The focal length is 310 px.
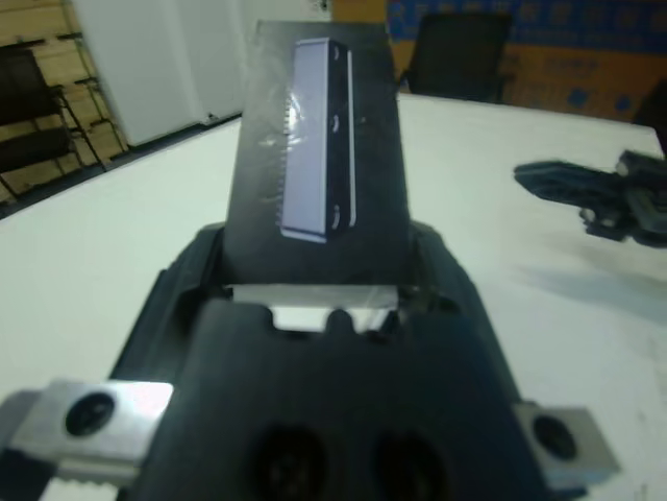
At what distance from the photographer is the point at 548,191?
265 mm

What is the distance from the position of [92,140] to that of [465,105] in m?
2.722

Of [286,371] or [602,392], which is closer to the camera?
[286,371]

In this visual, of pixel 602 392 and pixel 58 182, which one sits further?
pixel 58 182

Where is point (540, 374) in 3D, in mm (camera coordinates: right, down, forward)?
(167, 91, 227)

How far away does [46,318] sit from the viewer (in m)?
0.295

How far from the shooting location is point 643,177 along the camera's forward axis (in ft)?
0.744

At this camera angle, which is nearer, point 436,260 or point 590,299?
point 436,260

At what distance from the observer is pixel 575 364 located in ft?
0.753

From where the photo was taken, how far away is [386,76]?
11.5 centimetres

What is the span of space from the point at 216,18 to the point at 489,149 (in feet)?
9.465

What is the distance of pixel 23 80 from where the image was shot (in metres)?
1.753

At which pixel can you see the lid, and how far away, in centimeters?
[319,136], 10.5 centimeters

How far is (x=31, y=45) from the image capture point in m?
1.931

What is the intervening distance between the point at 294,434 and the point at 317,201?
6.9cm

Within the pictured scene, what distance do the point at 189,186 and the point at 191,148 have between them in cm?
16.6

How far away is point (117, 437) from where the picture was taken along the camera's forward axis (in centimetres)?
4.6

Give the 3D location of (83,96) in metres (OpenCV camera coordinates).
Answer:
(-1.715, -1.153, 2.254)
